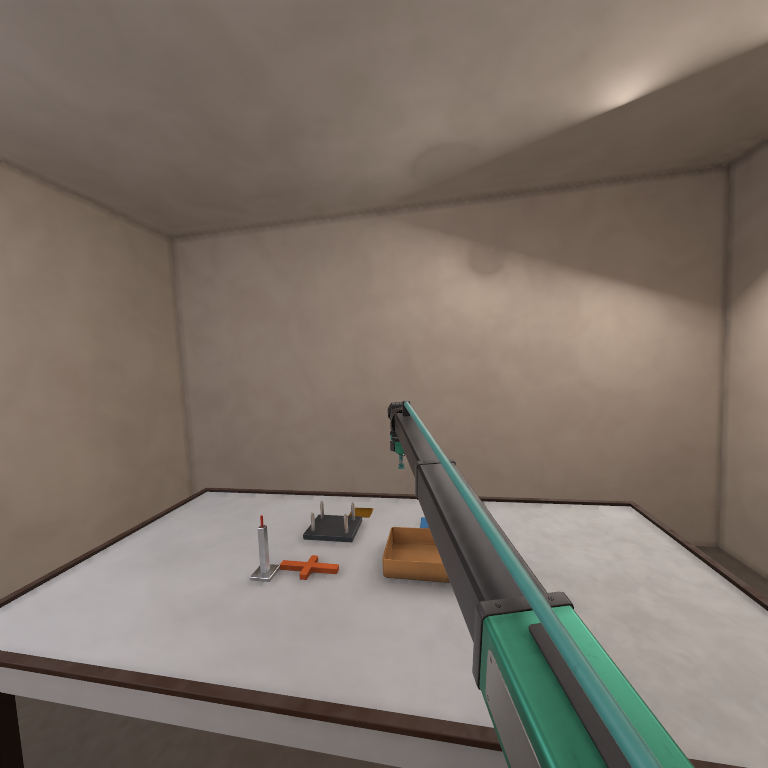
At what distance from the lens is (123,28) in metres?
1.02

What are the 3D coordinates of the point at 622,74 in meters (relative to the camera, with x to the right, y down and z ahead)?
(0.969, -1.257, 1.271)

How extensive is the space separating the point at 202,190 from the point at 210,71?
3.003ft

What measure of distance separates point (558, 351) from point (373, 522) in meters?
1.81

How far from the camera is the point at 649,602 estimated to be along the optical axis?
0.68 m

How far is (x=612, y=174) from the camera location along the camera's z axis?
197.8 cm

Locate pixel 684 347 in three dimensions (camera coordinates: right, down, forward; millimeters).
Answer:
(1965, -239, 2047)

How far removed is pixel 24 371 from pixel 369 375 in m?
1.97

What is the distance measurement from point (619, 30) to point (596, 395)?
1.81 m

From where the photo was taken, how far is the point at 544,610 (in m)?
0.27

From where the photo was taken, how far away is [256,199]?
82.40 inches

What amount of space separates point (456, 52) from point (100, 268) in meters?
2.39

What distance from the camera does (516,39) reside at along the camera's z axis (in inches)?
43.84

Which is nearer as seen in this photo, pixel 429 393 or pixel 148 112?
pixel 148 112

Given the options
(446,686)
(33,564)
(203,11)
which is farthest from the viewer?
(33,564)

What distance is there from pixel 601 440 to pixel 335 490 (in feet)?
6.56

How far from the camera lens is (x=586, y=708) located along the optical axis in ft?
0.74

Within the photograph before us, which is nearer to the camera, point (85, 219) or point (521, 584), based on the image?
point (521, 584)

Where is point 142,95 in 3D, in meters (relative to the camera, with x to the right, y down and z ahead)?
(-0.983, -1.174, 1.274)

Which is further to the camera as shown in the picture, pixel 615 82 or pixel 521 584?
pixel 615 82

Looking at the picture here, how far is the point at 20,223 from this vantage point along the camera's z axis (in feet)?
5.53

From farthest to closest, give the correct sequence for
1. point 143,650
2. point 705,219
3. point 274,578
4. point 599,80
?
point 705,219, point 599,80, point 274,578, point 143,650

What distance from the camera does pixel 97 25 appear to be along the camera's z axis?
1012mm
